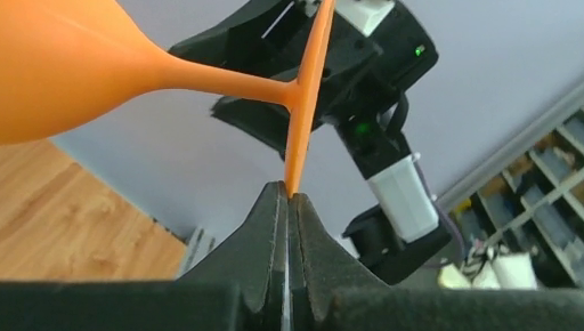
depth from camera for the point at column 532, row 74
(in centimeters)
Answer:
81.3cm
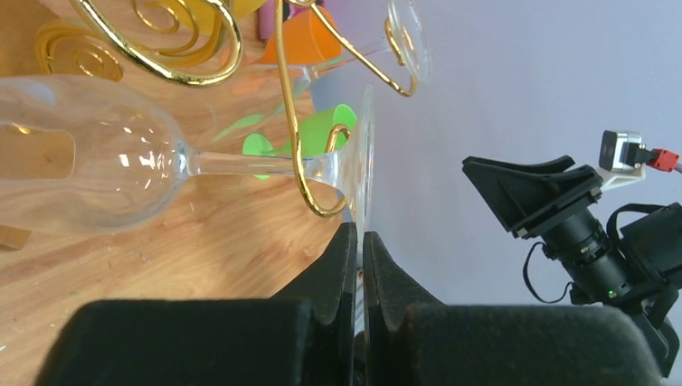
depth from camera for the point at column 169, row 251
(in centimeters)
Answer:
46.7cm
